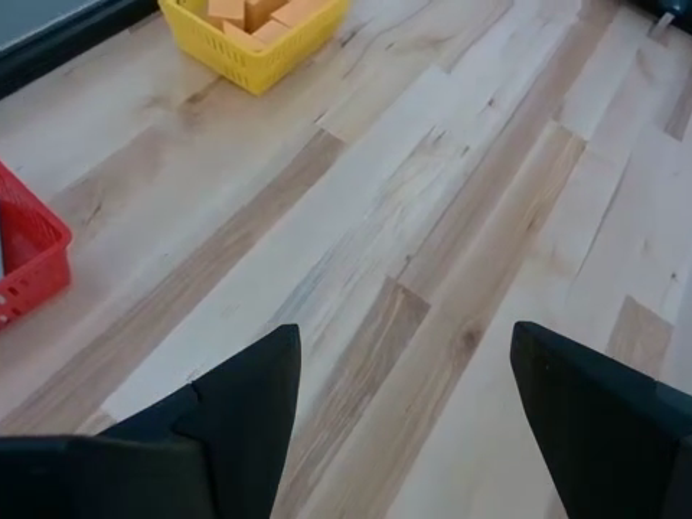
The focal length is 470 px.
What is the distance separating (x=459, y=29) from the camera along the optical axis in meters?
0.51

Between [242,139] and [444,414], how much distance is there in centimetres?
26.6

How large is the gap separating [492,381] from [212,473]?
0.30 meters

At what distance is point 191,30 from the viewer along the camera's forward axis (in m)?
0.38

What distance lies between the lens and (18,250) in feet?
1.02

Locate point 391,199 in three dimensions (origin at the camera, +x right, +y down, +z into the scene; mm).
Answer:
(38, -49, 387)

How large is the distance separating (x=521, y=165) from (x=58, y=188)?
1.257 feet

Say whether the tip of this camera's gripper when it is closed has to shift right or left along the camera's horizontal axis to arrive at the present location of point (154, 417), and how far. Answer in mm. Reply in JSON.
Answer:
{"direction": "left", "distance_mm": 41}

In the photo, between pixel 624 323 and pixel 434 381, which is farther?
pixel 624 323

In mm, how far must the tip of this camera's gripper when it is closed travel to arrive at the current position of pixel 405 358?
224

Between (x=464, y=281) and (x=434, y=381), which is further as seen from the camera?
(x=464, y=281)

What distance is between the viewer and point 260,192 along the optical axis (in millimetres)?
368

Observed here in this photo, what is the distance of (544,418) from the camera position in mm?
89

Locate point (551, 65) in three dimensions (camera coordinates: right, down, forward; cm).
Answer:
(22.9, -21.6, 51.0)

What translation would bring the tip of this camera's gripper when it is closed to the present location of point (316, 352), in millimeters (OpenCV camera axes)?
(-34, 43, 208)

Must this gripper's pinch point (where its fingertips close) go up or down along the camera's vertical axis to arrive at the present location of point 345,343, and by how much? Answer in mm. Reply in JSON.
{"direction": "down", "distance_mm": 38}

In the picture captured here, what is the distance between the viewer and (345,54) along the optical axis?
0.46m

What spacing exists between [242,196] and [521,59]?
350 mm

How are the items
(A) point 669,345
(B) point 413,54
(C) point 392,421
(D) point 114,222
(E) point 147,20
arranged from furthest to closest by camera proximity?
(B) point 413,54 > (E) point 147,20 > (A) point 669,345 > (D) point 114,222 > (C) point 392,421

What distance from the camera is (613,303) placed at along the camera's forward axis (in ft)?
1.23

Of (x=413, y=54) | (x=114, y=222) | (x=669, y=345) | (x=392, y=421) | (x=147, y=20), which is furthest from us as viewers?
(x=413, y=54)

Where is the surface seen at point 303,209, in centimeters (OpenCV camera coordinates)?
(-3.3, -3.9, 36.8)

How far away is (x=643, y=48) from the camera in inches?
22.02

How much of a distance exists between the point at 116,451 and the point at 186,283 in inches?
11.64

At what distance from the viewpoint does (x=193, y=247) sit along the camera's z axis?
0.34m

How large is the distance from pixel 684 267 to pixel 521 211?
0.525 feet

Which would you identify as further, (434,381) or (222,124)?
(222,124)
